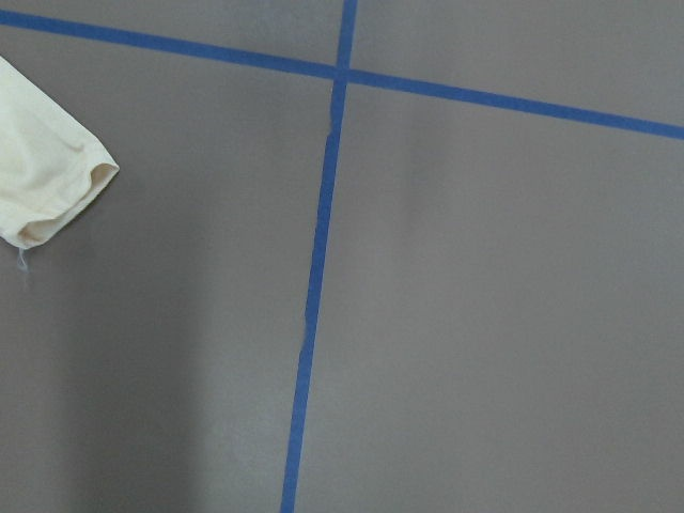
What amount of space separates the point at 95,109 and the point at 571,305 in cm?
38.2

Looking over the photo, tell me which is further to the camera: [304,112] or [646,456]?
[646,456]

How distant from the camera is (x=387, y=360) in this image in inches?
14.66

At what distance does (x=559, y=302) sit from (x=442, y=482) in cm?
16.6

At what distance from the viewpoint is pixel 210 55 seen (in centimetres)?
35.0

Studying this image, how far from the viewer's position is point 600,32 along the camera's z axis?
0.387m

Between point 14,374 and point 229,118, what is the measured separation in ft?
0.761

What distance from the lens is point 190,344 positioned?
1.160 ft

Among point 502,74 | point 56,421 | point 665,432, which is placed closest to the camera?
point 56,421

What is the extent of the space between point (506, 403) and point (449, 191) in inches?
6.71

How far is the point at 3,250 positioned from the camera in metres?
0.338

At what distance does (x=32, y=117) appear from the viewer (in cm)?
33.3

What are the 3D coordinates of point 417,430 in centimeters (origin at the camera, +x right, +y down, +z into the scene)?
(5.6, 13.4, 37.7)

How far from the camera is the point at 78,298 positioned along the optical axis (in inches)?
13.53

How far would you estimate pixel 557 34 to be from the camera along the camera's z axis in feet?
1.254

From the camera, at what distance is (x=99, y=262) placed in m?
0.345

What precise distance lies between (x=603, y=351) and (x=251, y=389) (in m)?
0.277

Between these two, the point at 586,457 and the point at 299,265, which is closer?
the point at 299,265

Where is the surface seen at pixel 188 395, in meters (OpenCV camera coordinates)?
(-0.111, 0.101, 0.354)

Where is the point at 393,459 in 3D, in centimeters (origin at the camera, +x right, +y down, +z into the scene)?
(3.8, 15.5, 37.5)

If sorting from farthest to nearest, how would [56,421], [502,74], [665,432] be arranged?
[665,432], [502,74], [56,421]

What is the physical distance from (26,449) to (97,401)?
0.058m
